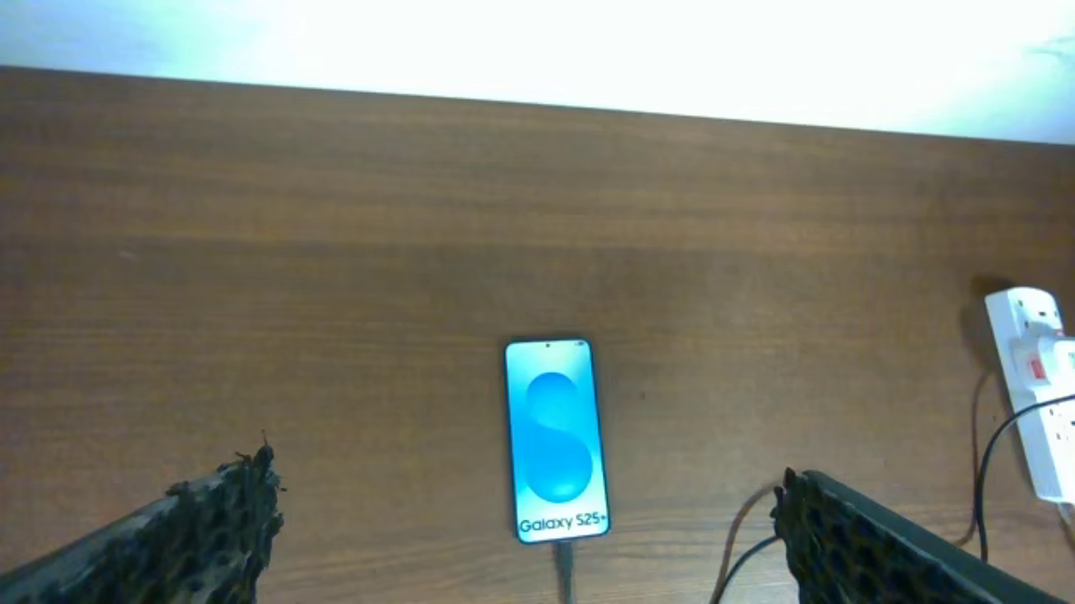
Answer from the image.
**Question:** Turn the image a quarter turn counterclockwise. Which of the phone at pixel x=555, y=425 or the socket at pixel x=1025, y=312 would then be further left?
**Answer:** The socket.

**Question:** Stitching this image onto the left end of a panorama, would the socket at pixel x=1025, y=312 sit nearer the stitch line than the far edge?
**Answer:** Yes.

**Question:** Turn the picture upside down. Is the socket at pixel x=1025, y=312 now to the right or left of the phone at pixel x=555, y=425?
**Answer:** Left.

**Question:** Rotate this image 180 degrees: would the phone at pixel x=555, y=425 then appear higher than the socket at pixel x=1025, y=312?
**Answer:** Yes.

